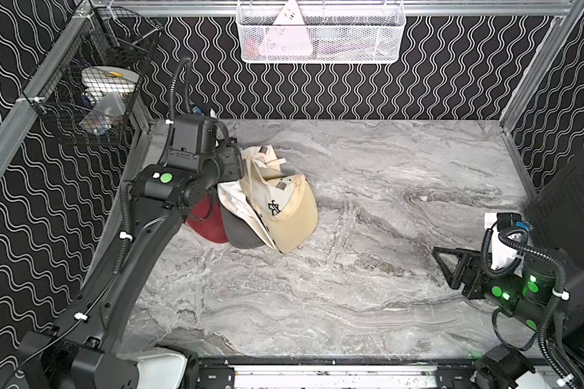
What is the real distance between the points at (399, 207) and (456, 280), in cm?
42.9
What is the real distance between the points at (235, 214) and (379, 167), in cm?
46.2
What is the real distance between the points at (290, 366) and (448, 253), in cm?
42.1
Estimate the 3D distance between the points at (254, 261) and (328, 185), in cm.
29.9
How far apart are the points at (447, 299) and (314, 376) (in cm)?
34.6
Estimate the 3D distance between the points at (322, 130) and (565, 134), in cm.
66.4
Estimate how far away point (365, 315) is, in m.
0.855
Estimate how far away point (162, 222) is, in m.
0.485
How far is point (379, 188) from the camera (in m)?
1.075
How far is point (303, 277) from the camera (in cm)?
91.0
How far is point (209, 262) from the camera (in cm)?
93.4
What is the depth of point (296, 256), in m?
0.939
